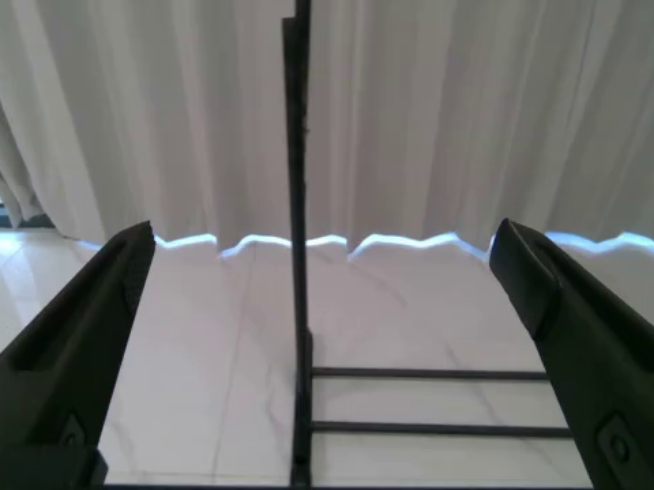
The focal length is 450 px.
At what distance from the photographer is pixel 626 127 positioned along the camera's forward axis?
1320mm

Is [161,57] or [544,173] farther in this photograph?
[544,173]

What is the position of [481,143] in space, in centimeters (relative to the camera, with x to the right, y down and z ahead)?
(44.6, -29.4, 132.6)

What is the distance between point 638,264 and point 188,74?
1467mm

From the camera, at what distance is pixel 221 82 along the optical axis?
1.197 meters

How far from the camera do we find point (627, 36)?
1.192 m

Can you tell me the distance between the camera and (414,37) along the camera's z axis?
1.172 metres

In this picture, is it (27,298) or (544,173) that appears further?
(544,173)

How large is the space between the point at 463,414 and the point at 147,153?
3.607 feet

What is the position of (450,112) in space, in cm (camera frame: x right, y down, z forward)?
(34.4, -37.3, 127.7)

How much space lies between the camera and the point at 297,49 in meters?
0.514

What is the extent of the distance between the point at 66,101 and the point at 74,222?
0.423 m

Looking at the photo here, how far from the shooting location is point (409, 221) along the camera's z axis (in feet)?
4.811

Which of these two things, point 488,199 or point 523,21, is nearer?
point 523,21

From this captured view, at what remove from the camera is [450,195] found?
4.696 ft

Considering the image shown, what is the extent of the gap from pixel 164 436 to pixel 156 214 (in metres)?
0.753

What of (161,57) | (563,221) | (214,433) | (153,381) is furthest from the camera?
(563,221)

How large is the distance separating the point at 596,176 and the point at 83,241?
5.420 ft

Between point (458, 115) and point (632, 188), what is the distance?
0.613m

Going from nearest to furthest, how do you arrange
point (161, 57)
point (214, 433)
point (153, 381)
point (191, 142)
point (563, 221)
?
point (214, 433) → point (153, 381) → point (161, 57) → point (191, 142) → point (563, 221)

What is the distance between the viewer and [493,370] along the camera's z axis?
3.467 feet

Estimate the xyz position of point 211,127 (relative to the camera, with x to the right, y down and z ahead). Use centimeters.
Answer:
(-33.0, -33.7, 124.3)

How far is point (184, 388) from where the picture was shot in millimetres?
975
